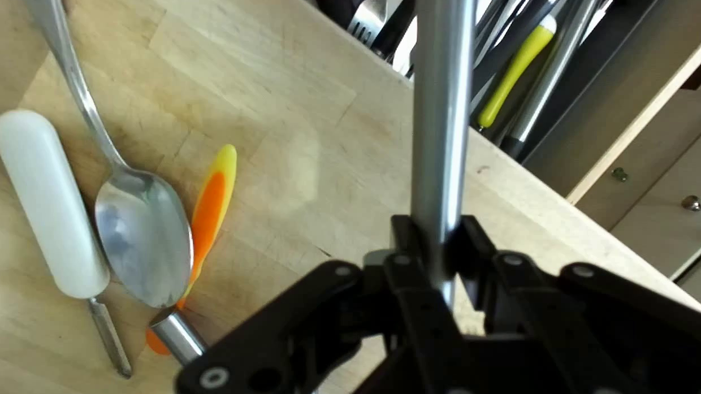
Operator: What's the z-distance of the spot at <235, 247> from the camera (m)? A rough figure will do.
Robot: 0.26 meters.
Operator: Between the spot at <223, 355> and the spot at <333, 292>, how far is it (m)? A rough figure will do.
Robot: 0.03 meters.
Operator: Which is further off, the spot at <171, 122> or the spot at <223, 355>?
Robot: The spot at <171, 122>.
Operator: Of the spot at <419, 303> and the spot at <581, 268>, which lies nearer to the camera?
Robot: The spot at <419, 303>.
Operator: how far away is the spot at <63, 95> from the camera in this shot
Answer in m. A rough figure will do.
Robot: 0.22 meters.
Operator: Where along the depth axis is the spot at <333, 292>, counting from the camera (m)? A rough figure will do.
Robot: 0.11 meters.
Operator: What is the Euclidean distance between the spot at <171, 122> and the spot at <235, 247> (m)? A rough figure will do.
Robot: 0.08 meters.
